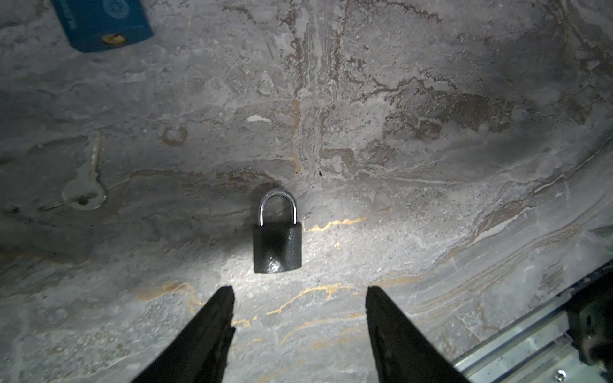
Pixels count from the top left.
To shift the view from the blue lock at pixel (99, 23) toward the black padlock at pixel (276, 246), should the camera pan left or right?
Right.
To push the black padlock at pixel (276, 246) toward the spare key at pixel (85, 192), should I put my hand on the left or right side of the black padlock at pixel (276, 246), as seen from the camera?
Right.
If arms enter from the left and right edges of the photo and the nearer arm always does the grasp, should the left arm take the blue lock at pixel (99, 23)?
Yes.
